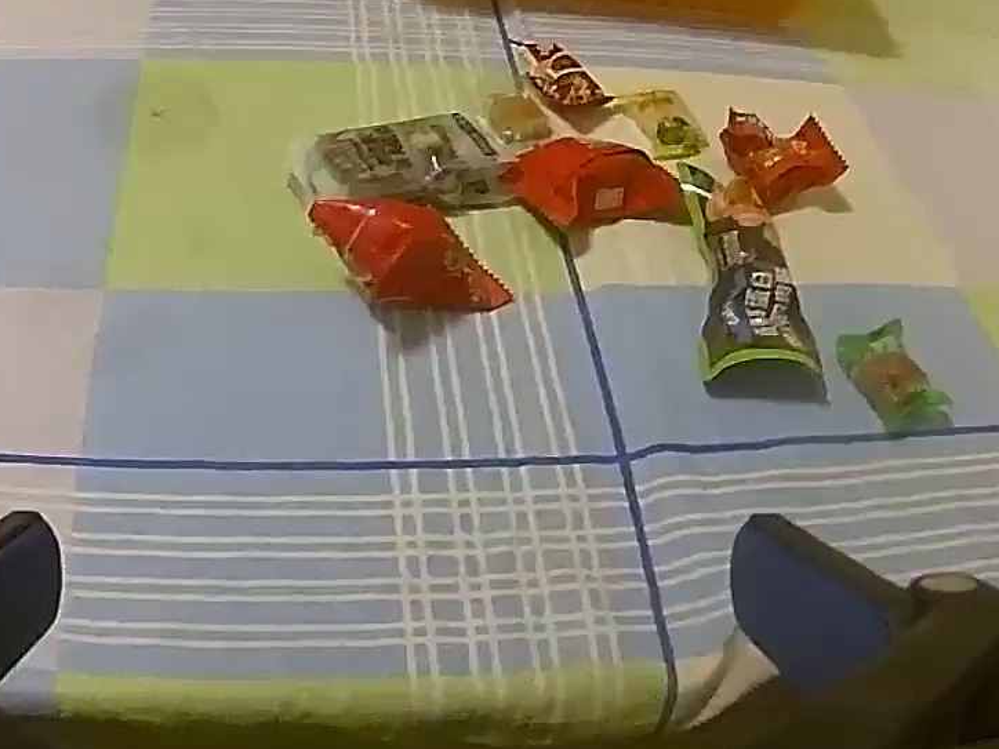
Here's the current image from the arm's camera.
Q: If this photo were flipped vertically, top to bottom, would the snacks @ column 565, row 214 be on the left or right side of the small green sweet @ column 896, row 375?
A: Left
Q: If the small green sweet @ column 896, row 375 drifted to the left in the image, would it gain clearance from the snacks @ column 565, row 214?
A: No
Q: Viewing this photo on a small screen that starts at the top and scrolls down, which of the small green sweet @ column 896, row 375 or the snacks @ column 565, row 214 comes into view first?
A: The snacks
